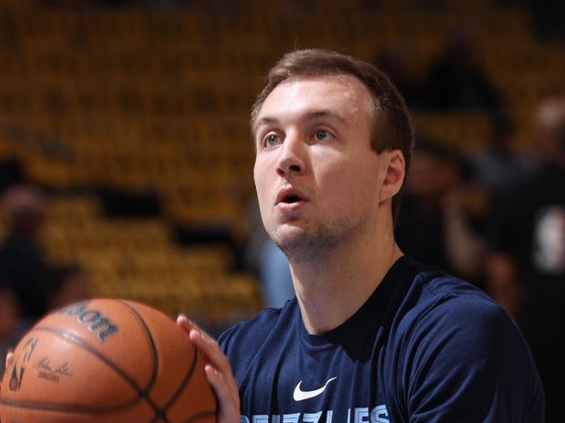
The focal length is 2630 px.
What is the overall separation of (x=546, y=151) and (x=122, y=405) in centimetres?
924

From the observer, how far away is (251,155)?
22849 millimetres

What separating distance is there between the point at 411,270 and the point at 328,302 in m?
0.21

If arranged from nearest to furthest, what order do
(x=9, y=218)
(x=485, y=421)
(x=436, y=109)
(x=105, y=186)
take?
1. (x=485, y=421)
2. (x=9, y=218)
3. (x=105, y=186)
4. (x=436, y=109)

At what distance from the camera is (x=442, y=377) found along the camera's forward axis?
17.3ft

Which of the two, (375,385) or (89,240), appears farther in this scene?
(89,240)

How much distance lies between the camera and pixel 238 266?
20.8 metres

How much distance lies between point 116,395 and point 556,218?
7654 millimetres

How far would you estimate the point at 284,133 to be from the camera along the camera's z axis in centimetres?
601

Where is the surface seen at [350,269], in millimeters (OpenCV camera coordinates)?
(155, 133, 5983)

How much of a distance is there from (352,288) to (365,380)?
40cm

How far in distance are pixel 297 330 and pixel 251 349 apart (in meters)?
0.18

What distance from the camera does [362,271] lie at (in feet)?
19.7

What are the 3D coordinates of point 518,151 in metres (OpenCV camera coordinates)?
(2.07, -0.53, 23.01)

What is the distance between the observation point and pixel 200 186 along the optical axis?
21.8 metres

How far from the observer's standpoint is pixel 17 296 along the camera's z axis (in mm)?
14580

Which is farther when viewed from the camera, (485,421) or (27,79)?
(27,79)

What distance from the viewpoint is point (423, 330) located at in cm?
548

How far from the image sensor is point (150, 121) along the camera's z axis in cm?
2270

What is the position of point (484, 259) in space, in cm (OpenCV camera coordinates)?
(109, 26, 1417)

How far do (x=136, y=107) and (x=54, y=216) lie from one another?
302 centimetres

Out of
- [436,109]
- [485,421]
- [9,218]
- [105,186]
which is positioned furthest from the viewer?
[436,109]

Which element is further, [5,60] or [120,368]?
[5,60]
